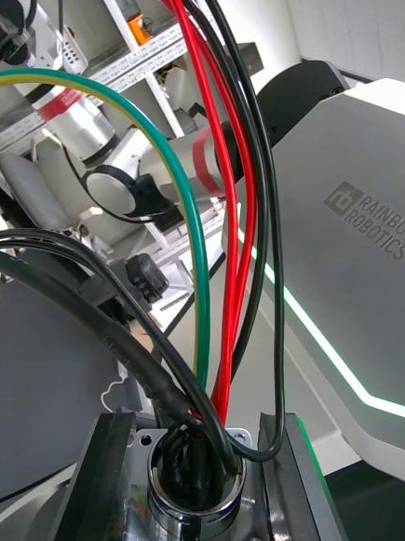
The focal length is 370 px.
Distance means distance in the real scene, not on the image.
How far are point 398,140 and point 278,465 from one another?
0.167 metres

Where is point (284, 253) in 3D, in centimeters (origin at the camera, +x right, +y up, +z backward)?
(4.6, 1.0, -20.5)

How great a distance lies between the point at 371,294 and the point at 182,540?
0.117m

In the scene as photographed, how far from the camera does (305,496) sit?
8.2 cm

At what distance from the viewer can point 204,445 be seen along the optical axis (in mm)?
90

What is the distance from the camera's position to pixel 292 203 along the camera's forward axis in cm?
21.8

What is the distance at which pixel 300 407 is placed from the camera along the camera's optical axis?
0.167 meters

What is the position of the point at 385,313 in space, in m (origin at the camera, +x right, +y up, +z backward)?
(0.074, -0.017, -0.147)

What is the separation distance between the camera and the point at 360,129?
0.205 meters

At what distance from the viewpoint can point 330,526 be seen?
7.5 centimetres

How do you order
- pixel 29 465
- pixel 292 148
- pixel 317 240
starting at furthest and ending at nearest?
pixel 29 465
pixel 292 148
pixel 317 240

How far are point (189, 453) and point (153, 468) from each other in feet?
0.033

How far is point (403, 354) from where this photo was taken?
13.5 centimetres

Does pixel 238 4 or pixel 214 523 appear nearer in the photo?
pixel 214 523

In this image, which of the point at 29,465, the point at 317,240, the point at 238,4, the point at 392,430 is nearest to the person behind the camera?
the point at 392,430

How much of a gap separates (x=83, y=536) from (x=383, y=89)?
10.44 inches

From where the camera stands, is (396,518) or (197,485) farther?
(396,518)

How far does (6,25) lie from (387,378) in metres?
0.370

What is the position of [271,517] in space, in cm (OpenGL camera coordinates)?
(1.5, -5.4, -8.1)

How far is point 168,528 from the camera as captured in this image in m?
0.083

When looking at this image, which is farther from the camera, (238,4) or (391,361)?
(238,4)

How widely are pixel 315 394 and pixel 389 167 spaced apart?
0.381 ft

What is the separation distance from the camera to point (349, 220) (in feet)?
0.594
